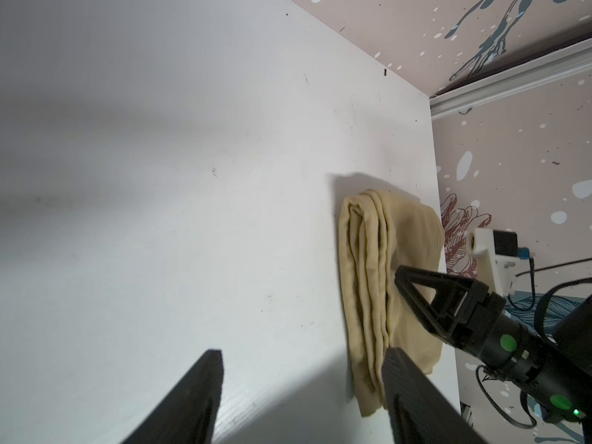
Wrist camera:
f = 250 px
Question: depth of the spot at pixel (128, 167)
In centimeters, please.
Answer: 15.1cm

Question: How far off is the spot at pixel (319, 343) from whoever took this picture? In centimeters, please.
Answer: 25.6cm

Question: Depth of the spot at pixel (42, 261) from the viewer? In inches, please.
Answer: 4.9in

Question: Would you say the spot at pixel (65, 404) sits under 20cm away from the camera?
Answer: yes

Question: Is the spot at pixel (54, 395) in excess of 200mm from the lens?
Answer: no

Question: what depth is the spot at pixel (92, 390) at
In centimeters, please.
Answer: 13.5cm

